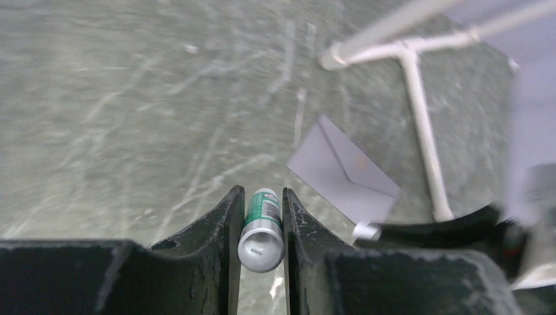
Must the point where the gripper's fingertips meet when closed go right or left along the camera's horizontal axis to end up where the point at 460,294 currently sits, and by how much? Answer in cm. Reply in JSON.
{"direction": "right", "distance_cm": 2.6}

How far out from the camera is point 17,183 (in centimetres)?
29.8

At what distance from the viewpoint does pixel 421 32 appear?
0.591 m

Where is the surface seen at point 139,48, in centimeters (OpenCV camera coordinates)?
(-17.4, -14.1, 35.6)

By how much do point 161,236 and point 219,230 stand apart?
30.8 centimetres

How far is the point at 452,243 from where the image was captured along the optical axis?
24.4 centimetres

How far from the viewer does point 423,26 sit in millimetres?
594

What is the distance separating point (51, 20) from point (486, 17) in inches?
30.89

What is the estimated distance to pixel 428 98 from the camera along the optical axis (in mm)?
591

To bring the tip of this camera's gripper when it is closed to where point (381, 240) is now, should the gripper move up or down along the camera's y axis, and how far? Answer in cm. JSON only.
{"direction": "down", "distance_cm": 6.6}

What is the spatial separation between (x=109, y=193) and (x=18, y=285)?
0.350m

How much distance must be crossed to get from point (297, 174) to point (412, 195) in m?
0.262

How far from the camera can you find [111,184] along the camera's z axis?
336 millimetres

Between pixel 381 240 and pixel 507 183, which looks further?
pixel 507 183

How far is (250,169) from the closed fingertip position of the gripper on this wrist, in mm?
265

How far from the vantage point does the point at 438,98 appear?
0.605 m

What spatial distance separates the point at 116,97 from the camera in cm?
34.2

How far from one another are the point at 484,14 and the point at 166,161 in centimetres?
71.2

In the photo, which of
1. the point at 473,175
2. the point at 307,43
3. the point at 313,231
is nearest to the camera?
the point at 313,231

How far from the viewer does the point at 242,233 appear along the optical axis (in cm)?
12.0

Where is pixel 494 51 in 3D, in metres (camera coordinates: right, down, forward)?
(0.551, -0.274, 0.711)

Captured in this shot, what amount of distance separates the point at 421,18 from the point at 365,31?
0.077 metres

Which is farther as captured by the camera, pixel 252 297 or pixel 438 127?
pixel 438 127

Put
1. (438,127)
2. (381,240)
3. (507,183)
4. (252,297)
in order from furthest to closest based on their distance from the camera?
(507,183), (438,127), (252,297), (381,240)

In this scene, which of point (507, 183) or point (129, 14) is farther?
point (507, 183)

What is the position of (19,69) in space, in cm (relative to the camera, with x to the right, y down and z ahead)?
(-27.9, -9.7, 30.3)

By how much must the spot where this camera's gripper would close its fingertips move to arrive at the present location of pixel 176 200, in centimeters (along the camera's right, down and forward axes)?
(-12.5, 3.6, 21.7)
